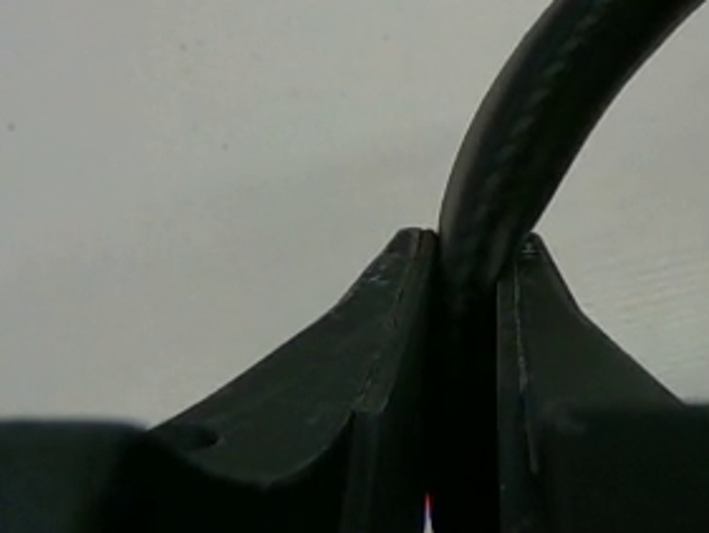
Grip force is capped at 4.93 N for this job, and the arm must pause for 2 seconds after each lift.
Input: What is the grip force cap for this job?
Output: 4.93 N
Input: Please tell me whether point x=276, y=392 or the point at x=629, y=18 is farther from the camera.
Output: The point at x=629, y=18.
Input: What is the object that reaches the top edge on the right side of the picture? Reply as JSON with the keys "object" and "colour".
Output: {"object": "thick cable-like object", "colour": "black"}
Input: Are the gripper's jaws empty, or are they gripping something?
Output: Gripping something
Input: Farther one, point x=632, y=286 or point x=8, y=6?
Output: Point x=8, y=6.
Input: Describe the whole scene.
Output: Two dark gripper fingers reach up from the bottom of the picture and pinch a thick, black, cable-like object. The object curves away towards the upper right. Behind it is a plain, pale surface with a few small specks.
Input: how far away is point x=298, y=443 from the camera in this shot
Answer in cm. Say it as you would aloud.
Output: Eight centimetres.
